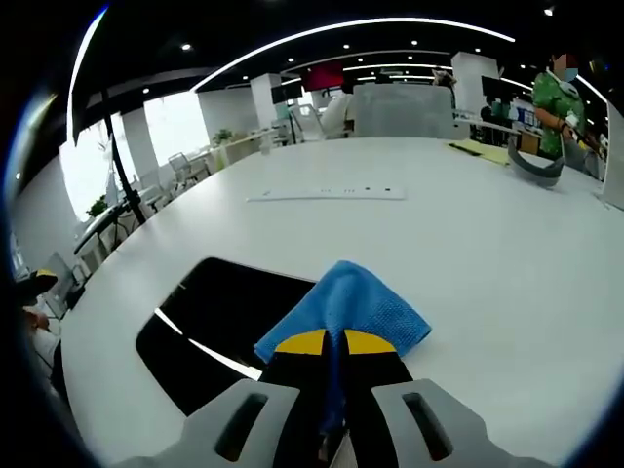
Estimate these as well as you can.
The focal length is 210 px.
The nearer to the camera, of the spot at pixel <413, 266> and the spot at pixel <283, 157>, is the spot at pixel <413, 266>.
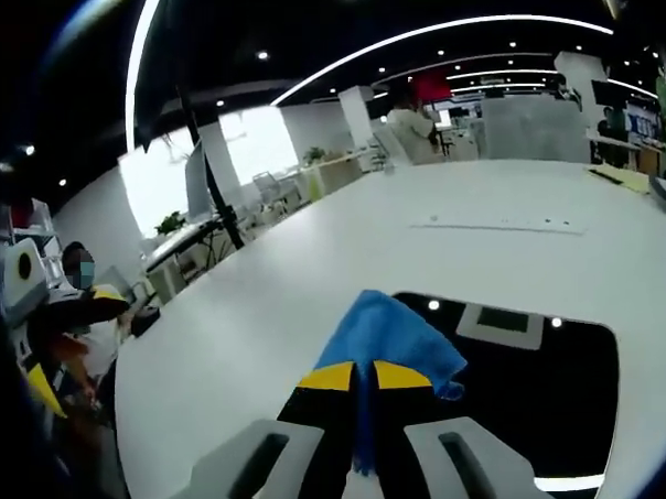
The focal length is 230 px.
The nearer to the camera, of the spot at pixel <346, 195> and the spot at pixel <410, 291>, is the spot at pixel <410, 291>.
